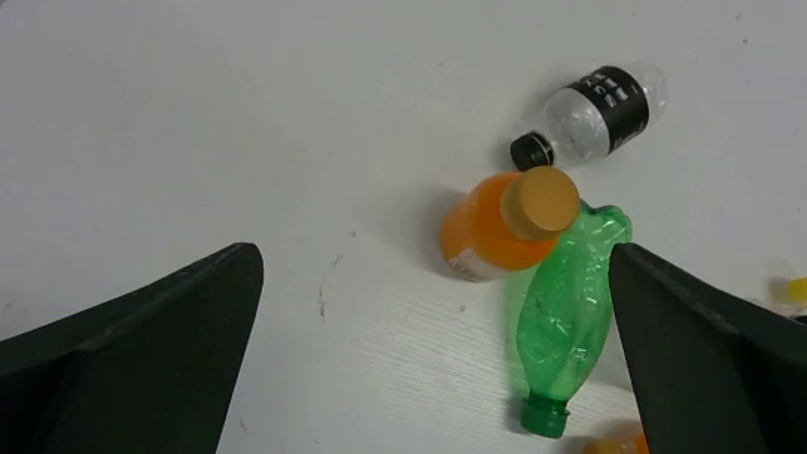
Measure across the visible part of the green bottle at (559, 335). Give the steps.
Actual size ≈ 15.2 cm
Endpoints: (529, 432), (598, 209)
Size in the image = √((598 - 529)² + (432 - 209)²) = 233 px
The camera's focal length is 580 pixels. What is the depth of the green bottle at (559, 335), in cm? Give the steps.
Distance from the camera = focal length · actual size / size in the image = 580 · 15.2 / 233 = 37.8 cm
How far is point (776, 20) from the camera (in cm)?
57.9
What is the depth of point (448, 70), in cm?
45.2
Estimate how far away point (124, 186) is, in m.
0.363
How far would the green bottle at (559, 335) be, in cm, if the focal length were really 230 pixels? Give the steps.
Distance from the camera = focal length · actual size / size in the image = 230 · 15.2 / 233 = 15.0 cm
